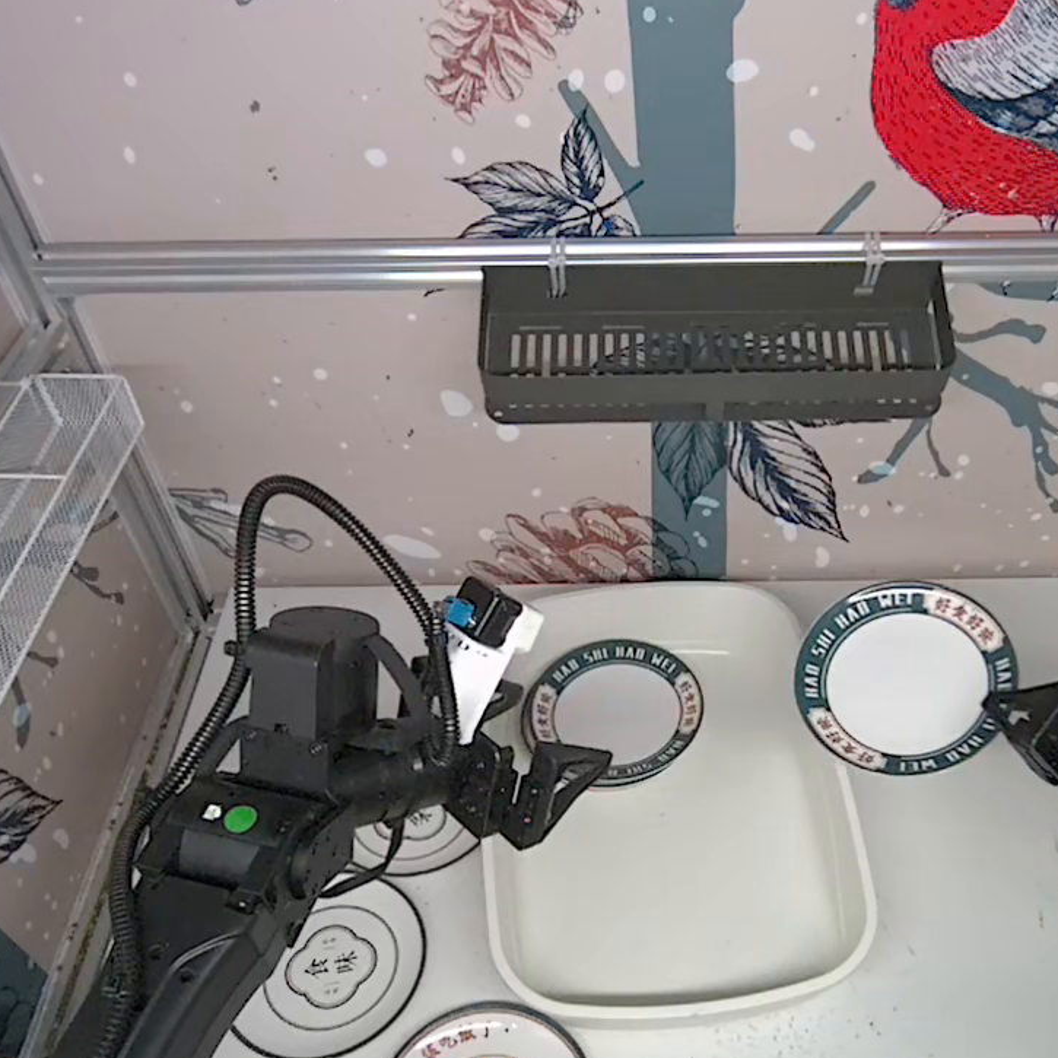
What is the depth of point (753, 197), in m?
0.94
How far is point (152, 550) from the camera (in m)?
1.20
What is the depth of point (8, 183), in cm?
88.9
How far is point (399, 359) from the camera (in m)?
1.06
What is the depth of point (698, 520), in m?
1.21
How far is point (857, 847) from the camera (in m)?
0.91
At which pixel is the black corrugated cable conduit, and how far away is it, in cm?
(86, 1029), 44.8 cm
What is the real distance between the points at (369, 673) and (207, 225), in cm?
58.6
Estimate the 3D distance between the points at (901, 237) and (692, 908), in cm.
61.8
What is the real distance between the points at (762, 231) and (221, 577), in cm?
73.3
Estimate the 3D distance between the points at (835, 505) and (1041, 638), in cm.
27.9
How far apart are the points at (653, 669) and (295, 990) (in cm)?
46.9
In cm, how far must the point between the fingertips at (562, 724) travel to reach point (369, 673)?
18.4
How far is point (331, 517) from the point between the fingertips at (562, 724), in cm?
21.5
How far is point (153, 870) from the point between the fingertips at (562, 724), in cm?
29.3
